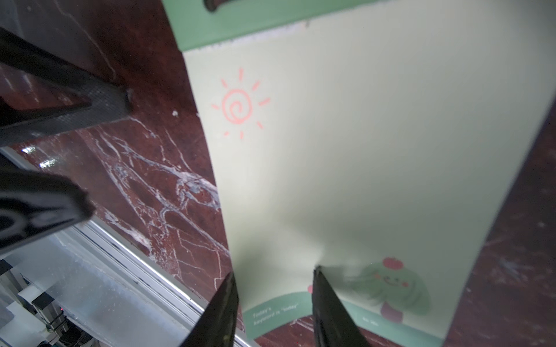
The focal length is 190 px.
[request] So how much further back is pixel 155,133 than pixel 67,221, then?
(A) 1 inch
(B) 2 inches
[reply] B
[request] how far away is pixel 193,256 from the camera in this shot
(A) 13 inches
(B) 6 inches
[reply] B
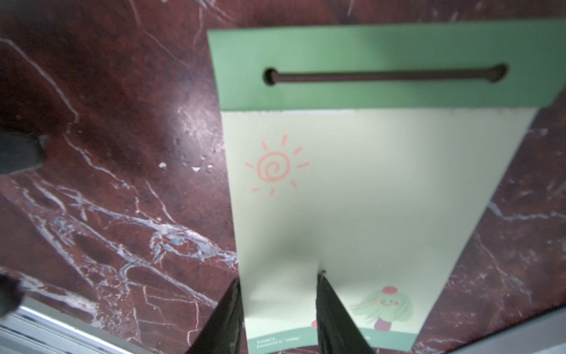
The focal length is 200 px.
[request] So how much further back is pixel 457,308 than pixel 123,17, then?
(A) 2 inches
(B) 1 inch
[reply] A
[request] how far away is pixel 134,62 from the camera in this shot
(A) 6 inches
(B) 12 inches
(C) 3 inches
(D) 24 inches
[reply] C
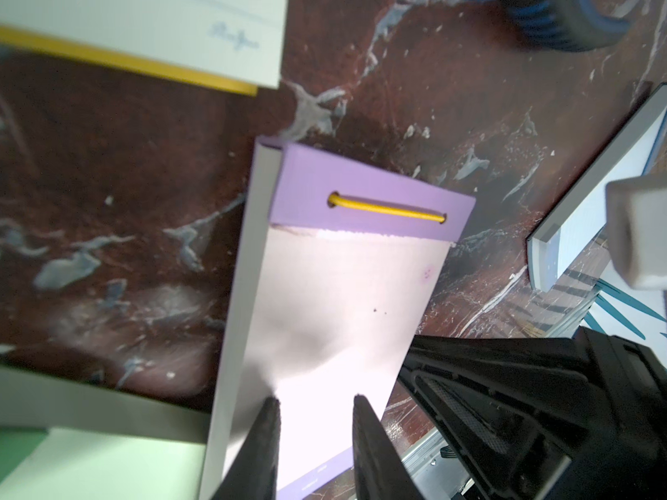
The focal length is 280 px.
[request] So how much further back is pixel 573,371 than pixel 95,381, then?
(A) 16 inches
(B) 8 inches
(C) 4 inches
(D) 2 inches
[reply] D
[request] how far away is pixel 609,104 from the camera in this shot
(A) 2 inches
(B) 4 inches
(C) 8 inches
(D) 1 inch
[reply] C
